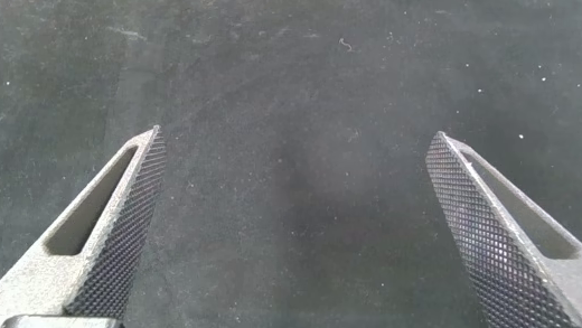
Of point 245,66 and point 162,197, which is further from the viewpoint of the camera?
point 245,66

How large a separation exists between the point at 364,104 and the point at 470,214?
133 millimetres

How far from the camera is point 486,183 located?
107mm

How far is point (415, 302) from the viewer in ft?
0.617

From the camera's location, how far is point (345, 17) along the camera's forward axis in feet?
0.843

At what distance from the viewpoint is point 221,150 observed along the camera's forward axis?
0.706 feet

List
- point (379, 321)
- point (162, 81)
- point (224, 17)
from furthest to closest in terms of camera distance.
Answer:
point (224, 17) > point (162, 81) > point (379, 321)

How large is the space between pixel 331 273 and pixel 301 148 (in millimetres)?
73

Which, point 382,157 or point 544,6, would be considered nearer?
point 382,157

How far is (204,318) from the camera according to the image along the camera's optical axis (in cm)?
18.1

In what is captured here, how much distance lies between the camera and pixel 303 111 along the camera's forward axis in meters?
0.227

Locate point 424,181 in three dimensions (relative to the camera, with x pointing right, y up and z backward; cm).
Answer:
(7.6, -1.0, -21.2)

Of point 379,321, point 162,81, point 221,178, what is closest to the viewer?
point 379,321

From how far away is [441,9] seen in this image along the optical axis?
0.859 feet

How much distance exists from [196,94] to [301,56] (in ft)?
0.243

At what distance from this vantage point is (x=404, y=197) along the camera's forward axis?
0.208m

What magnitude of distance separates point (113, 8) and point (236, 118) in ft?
0.426

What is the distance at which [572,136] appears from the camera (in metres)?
0.225

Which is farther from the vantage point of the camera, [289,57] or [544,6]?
[544,6]

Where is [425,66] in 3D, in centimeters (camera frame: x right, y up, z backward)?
(8.8, 6.4, -24.3)

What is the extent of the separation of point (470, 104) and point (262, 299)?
0.563 ft

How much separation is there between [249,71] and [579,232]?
0.210 metres

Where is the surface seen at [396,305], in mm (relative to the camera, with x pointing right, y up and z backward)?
(53, -71, -187)
